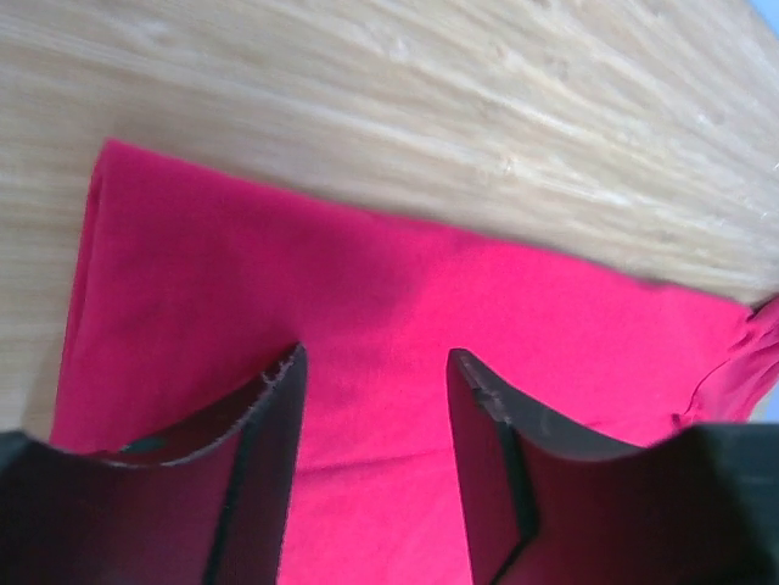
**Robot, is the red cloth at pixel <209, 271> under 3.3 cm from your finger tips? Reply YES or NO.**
NO

